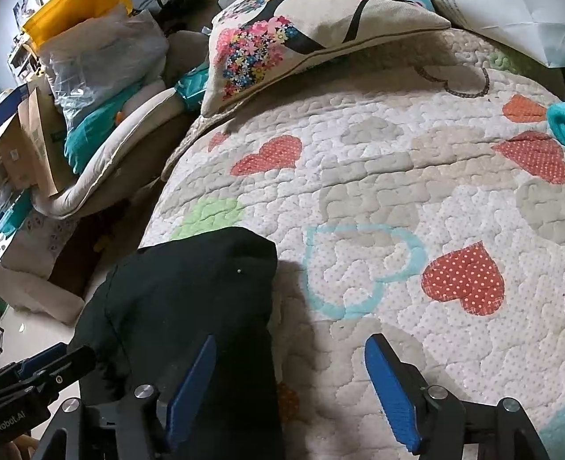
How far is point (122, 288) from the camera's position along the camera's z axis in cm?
16.8

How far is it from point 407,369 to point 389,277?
10.8 cm

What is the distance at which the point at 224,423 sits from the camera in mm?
111

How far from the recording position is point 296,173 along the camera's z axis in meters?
0.288

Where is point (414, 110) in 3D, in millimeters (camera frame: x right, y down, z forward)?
(162, -155, 292)

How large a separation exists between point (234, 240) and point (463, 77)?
0.396 metres

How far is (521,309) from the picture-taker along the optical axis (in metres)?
0.124

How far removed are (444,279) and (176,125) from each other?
0.518 meters

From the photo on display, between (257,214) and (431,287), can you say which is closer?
(431,287)

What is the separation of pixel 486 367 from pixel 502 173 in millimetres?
177

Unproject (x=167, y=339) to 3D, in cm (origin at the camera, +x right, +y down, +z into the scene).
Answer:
(-6.8, 6.1, 14.0)

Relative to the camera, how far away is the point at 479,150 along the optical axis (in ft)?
0.704

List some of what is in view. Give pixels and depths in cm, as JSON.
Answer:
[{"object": "pants", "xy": [191, 314], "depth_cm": 14.7}]

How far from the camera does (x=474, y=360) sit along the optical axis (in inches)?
4.78

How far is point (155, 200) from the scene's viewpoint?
1.158 metres

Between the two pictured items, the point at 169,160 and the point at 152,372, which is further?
the point at 169,160

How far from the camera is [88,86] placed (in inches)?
19.02

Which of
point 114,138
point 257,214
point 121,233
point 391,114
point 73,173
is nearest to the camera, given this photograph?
point 257,214
